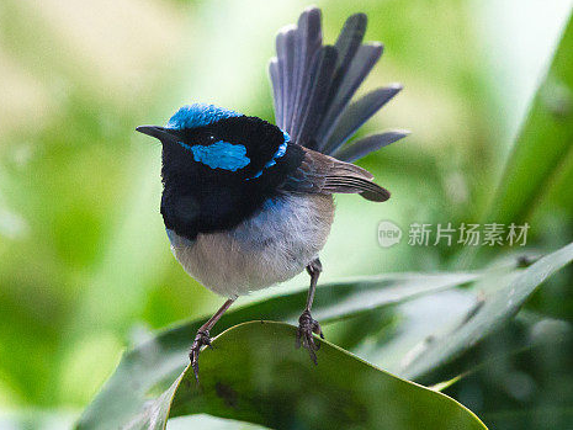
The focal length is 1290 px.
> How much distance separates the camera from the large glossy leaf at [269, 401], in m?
0.346 m
